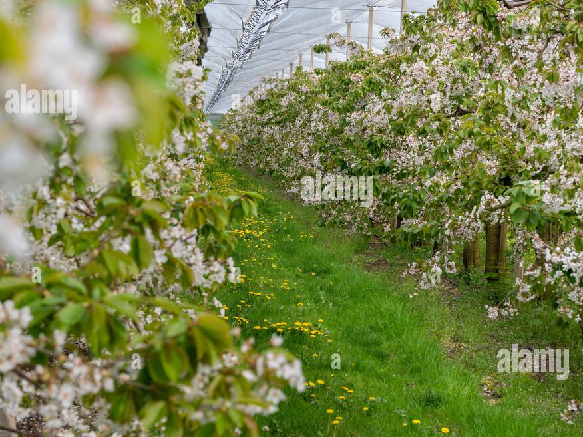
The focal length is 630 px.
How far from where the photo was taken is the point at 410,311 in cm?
797

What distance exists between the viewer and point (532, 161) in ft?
18.8

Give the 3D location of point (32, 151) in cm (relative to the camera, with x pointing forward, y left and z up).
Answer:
(96, 38, 10)

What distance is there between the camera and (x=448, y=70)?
7.78m

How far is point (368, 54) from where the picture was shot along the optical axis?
12043 mm

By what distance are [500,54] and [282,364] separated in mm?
5727

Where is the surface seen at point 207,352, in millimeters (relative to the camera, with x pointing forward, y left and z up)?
(1695, 222, -355)

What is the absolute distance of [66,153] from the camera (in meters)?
2.27

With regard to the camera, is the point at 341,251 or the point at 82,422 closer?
the point at 82,422

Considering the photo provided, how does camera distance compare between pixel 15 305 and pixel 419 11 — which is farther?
pixel 419 11

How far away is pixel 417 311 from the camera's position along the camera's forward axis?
8.02 meters

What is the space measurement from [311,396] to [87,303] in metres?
3.90

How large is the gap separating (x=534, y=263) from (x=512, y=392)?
1.37 m

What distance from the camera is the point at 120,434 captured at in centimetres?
238

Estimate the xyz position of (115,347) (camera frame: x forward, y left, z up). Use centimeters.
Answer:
(185, 50, -37)

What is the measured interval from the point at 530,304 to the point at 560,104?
10.8 ft

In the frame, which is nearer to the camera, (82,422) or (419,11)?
(82,422)

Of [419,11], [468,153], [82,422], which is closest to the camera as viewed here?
[82,422]

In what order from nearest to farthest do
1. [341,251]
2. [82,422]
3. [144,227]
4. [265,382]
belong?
[265,382] < [144,227] < [82,422] < [341,251]

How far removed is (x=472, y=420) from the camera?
502cm

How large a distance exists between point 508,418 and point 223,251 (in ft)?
10.1

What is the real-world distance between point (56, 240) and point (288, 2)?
466 inches

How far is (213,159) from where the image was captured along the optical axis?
6.61 meters
